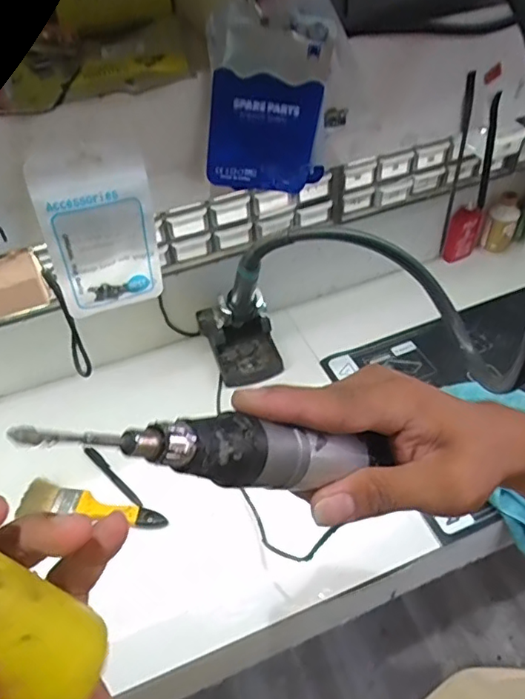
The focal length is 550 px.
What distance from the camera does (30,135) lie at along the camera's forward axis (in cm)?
34.1

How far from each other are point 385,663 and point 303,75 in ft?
4.228

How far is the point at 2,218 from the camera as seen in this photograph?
37.1 centimetres

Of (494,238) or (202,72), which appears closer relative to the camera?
(202,72)

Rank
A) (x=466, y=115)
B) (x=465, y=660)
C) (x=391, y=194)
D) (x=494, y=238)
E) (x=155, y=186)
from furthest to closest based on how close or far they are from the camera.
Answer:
1. (x=465, y=660)
2. (x=494, y=238)
3. (x=391, y=194)
4. (x=466, y=115)
5. (x=155, y=186)

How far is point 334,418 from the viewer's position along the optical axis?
23.8 centimetres

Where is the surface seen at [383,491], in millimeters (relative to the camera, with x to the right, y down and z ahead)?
(57, 67, 257)

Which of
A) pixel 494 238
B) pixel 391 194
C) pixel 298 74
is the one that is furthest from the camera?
pixel 494 238

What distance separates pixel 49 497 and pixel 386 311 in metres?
0.631

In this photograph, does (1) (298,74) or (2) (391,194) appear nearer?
(1) (298,74)

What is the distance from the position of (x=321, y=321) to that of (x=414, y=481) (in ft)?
2.565

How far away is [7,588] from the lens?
0.514 ft

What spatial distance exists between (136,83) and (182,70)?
3.1 cm

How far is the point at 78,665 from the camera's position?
174 millimetres

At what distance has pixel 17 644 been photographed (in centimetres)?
15.5

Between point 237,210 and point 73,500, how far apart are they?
427mm

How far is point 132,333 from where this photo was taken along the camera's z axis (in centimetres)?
87.7

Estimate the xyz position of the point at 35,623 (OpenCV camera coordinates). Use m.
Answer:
(-0.067, 0.081, 0.162)

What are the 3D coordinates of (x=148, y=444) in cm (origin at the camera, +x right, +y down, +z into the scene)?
(-3.8, 3.2, 18.3)

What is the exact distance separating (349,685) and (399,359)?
2.765 feet

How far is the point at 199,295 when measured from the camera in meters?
0.844

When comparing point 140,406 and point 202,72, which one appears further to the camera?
point 140,406

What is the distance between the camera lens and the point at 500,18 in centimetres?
37.0
